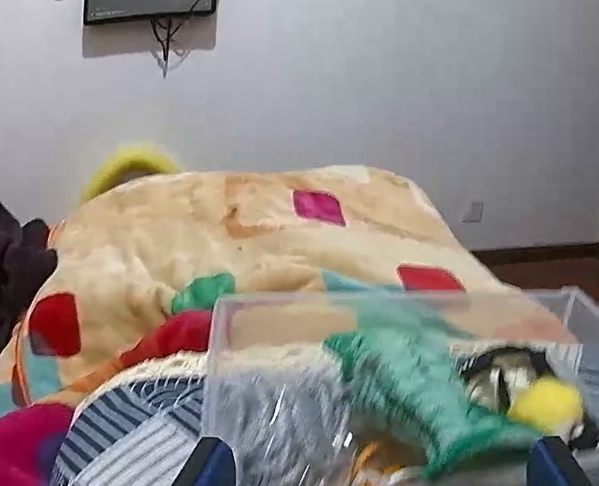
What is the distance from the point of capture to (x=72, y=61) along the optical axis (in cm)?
128.6

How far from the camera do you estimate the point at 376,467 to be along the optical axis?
0.167m

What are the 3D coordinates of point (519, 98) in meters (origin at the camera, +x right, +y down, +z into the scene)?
(0.839, -0.605, 1.726)

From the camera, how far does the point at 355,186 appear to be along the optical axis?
882 mm

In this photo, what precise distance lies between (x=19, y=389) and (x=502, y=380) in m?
0.527

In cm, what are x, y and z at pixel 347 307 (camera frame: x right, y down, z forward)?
(3.1, 4.1, 30.8)

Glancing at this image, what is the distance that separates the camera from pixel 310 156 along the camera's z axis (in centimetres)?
161.6

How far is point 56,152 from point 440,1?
1.344 metres

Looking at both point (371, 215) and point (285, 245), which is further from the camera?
point (371, 215)

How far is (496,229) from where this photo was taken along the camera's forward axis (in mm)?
1946

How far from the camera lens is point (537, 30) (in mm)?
1621

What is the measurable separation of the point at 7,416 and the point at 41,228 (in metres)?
0.443

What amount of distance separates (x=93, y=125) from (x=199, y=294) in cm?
102.4

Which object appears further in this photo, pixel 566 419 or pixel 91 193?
pixel 91 193

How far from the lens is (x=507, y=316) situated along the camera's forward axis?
317mm

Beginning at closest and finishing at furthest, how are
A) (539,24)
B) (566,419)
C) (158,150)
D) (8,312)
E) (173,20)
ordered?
(566,419), (8,312), (173,20), (158,150), (539,24)

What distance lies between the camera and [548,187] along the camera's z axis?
1.926m
